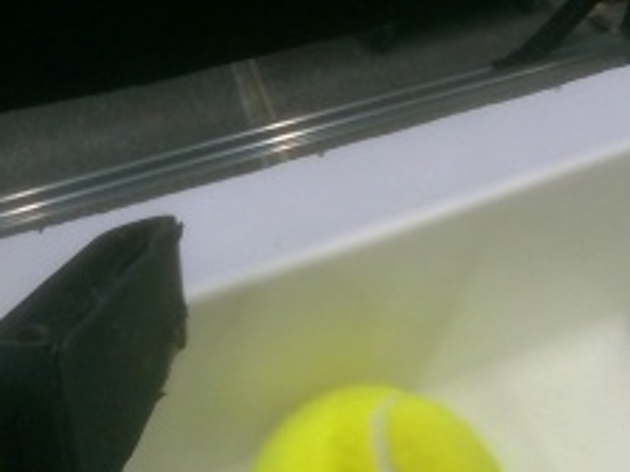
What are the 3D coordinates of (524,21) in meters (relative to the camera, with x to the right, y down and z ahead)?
(0.502, -0.516, 1.406)

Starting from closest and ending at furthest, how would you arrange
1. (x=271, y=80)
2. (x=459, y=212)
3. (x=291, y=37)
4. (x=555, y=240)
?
(x=459, y=212) < (x=555, y=240) < (x=291, y=37) < (x=271, y=80)

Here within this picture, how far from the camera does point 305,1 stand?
3.430ft

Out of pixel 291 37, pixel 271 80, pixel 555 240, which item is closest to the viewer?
pixel 555 240

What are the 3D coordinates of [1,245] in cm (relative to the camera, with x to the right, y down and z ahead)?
(-12.3, 0.4, 25.1)

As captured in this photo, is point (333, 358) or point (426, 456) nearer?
point (426, 456)

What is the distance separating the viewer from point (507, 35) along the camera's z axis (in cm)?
137.7

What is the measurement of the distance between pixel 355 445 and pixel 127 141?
1168 mm

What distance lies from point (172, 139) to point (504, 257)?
3.703 feet

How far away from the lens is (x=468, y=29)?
139.6 cm

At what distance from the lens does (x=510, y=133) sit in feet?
0.907

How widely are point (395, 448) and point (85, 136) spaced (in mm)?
1224

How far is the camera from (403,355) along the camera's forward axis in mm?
174

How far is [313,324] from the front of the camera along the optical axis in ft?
0.485

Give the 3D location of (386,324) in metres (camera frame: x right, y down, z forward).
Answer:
(0.019, 0.023, 0.158)

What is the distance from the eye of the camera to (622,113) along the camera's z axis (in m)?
0.282

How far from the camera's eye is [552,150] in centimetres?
26.7

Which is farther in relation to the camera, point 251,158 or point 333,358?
point 251,158

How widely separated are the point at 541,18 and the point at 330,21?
60.9 centimetres

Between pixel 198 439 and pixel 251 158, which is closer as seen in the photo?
pixel 198 439

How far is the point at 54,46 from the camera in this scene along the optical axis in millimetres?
985

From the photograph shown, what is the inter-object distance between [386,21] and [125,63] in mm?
483

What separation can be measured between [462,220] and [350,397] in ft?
0.178
